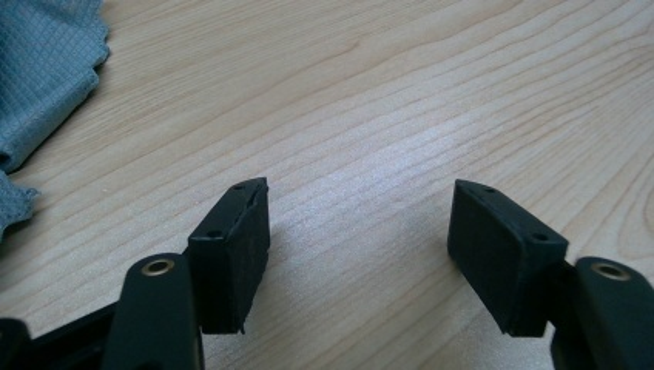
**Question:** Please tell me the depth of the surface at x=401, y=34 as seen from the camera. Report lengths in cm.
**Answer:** 16.2 cm.

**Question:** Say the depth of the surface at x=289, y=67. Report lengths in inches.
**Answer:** 5.9 in.

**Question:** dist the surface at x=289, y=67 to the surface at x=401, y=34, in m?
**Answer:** 0.058 m.

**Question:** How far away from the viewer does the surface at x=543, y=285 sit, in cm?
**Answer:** 6.6 cm.

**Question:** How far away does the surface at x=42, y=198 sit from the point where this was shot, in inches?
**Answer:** 4.6 in.

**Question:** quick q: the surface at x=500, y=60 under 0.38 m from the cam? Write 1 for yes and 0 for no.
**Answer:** 1

